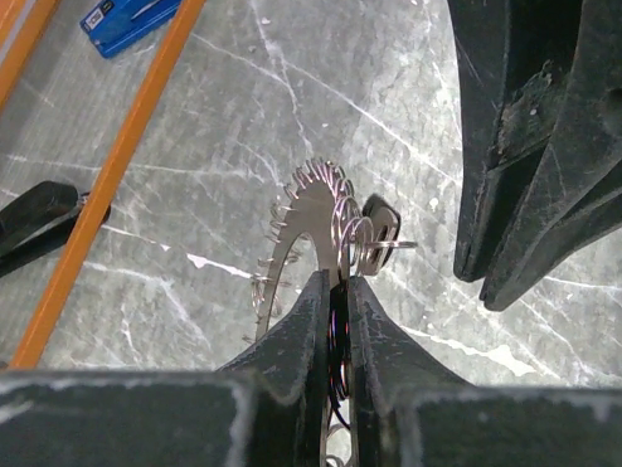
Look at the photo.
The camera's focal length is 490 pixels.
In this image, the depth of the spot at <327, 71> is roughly 19.6 in.
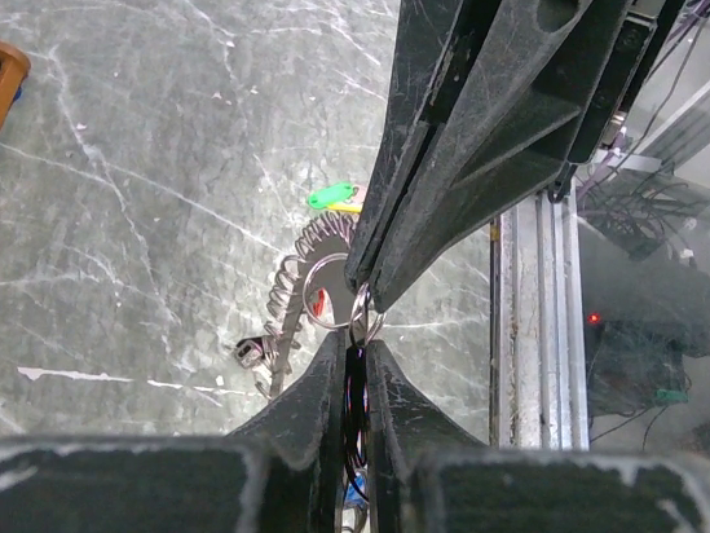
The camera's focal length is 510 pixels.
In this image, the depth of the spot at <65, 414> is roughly 17.2 in.
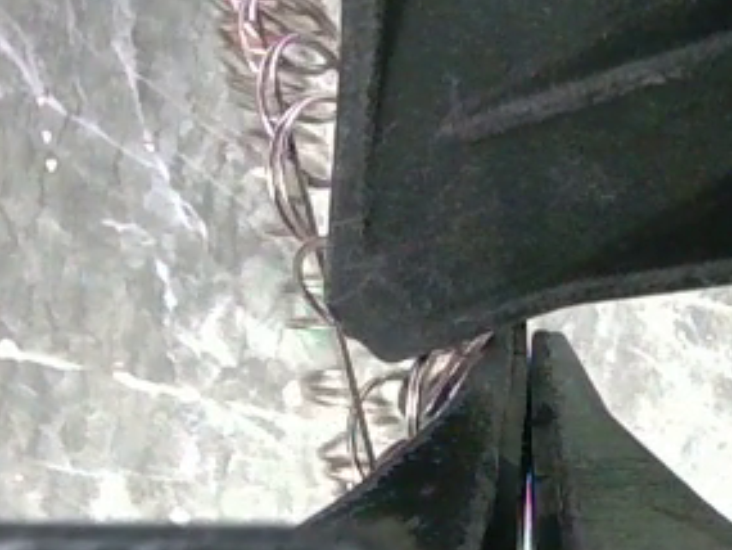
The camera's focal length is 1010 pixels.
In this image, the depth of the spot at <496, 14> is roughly 3.3 in.
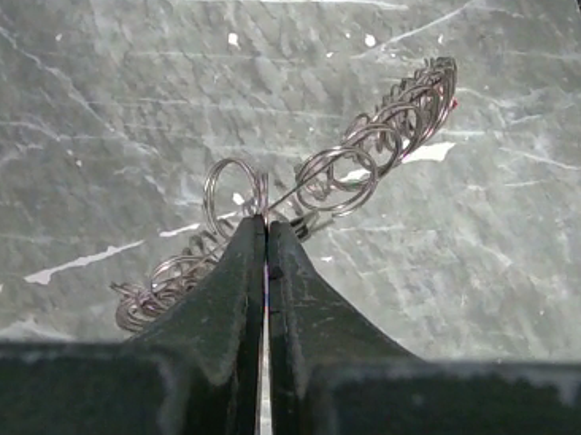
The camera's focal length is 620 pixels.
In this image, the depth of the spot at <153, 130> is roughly 17.4 in.
